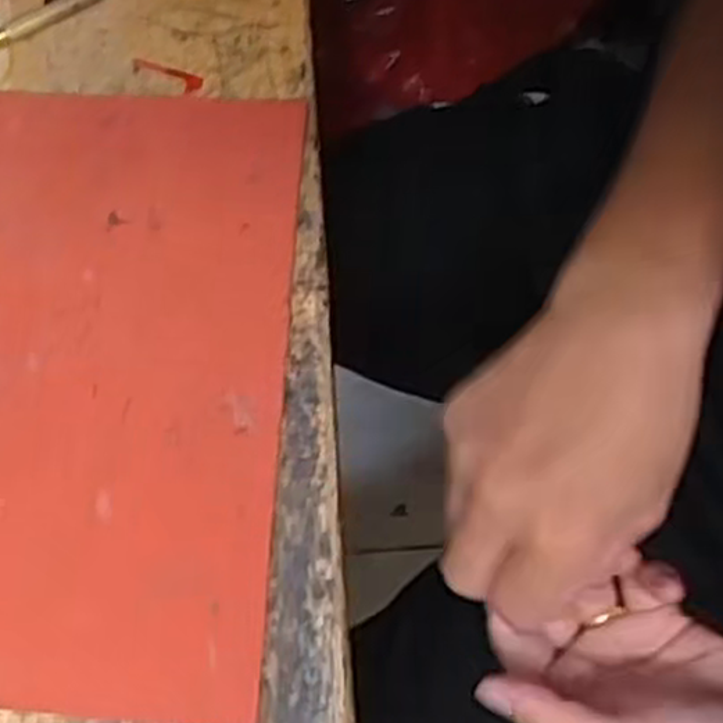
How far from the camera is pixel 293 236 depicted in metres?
0.433

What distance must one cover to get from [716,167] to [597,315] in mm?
79

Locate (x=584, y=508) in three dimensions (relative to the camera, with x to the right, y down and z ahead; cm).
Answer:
(7.9, 5.1, 36.9)

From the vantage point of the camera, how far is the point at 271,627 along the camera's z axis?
1.343 feet

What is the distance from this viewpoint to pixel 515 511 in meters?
0.374

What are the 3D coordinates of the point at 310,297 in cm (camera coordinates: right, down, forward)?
(-2.2, -2.7, 43.0)

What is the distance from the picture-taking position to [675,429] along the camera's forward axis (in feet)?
1.225

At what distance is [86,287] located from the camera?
429mm

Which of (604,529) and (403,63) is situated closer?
(604,529)

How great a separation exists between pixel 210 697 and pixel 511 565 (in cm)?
12.4

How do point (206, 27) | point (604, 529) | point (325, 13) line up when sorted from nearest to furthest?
point (604, 529), point (206, 27), point (325, 13)

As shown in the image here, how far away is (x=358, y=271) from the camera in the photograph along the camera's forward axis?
67.2 cm

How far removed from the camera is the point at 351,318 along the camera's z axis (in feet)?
2.220

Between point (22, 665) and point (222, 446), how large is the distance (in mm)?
111

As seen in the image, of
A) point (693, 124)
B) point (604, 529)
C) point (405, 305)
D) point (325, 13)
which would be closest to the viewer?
point (604, 529)

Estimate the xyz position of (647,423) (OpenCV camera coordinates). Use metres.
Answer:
(0.102, 0.022, 0.373)

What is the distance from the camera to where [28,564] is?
40.8 centimetres

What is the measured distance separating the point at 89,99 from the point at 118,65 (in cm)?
2.1

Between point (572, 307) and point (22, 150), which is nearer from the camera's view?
point (572, 307)

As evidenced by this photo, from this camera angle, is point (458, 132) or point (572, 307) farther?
point (458, 132)

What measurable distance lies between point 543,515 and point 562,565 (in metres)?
0.020

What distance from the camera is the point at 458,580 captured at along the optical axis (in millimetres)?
410

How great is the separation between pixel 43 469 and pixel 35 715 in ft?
0.305
